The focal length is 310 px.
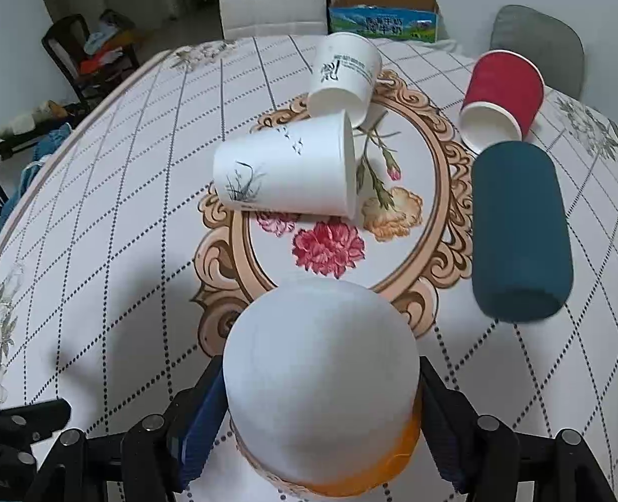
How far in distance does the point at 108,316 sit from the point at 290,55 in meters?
0.355

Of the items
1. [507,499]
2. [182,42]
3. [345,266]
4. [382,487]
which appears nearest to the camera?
[507,499]

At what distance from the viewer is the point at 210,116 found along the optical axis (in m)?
0.280

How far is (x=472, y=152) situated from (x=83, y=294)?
343 mm

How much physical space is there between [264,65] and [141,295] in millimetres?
301

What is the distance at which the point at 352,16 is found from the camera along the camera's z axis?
0.660 m

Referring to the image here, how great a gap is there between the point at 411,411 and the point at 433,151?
208 mm

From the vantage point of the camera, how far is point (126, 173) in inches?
9.95

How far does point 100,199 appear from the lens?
24.0cm

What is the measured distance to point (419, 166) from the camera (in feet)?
0.726

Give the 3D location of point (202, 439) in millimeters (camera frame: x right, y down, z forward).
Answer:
(-31, 52, 71)

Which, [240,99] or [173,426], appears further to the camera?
[240,99]

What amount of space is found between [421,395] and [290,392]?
0.143 feet

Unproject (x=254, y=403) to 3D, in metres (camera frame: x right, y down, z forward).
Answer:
(-0.017, 0.045, 0.084)

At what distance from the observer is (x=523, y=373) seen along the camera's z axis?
137 millimetres

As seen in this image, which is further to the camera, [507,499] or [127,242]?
[127,242]

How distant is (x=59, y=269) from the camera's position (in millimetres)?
211

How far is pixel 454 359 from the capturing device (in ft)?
0.484

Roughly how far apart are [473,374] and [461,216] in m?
0.108

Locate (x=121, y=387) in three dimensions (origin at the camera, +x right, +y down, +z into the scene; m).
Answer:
(-0.128, 0.088, 0.165)

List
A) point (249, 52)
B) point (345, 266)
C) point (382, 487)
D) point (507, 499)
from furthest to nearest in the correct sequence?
point (249, 52), point (345, 266), point (382, 487), point (507, 499)

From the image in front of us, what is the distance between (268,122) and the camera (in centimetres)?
26.4
